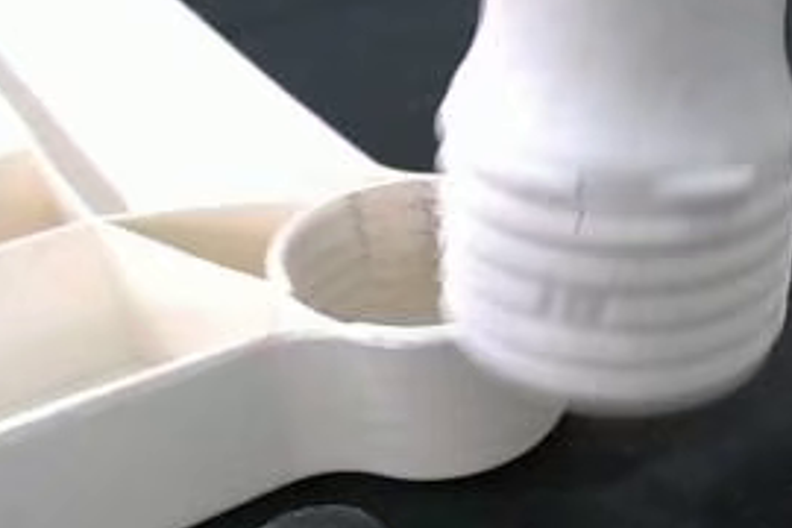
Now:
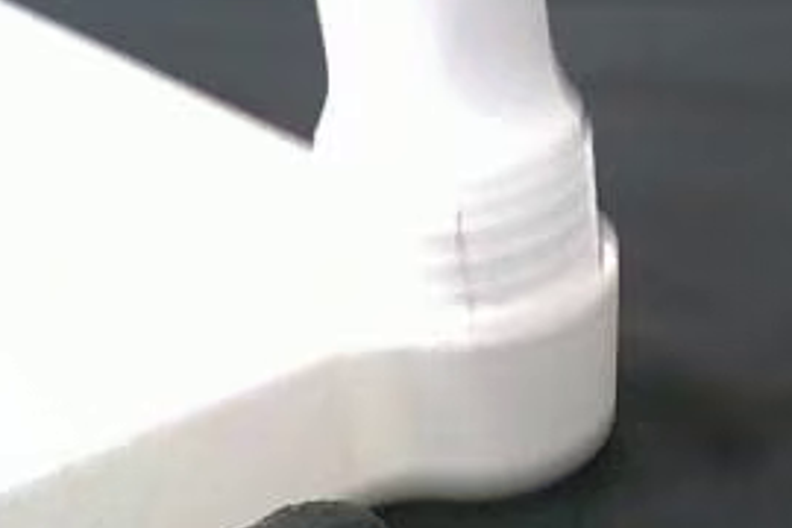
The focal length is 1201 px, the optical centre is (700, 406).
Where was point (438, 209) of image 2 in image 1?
moved
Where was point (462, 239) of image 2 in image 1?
moved
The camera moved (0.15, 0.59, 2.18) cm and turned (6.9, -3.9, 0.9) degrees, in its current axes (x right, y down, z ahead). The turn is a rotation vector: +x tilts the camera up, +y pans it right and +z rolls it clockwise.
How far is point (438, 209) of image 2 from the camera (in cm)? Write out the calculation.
Same point in image 1: it moved, so can't triangulate
Depth by eye ≈ 20.0 cm
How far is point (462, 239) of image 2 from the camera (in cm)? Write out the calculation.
Same point in image 1: it moved, so can't triangulate
Depth by eye ≈ 20.3 cm
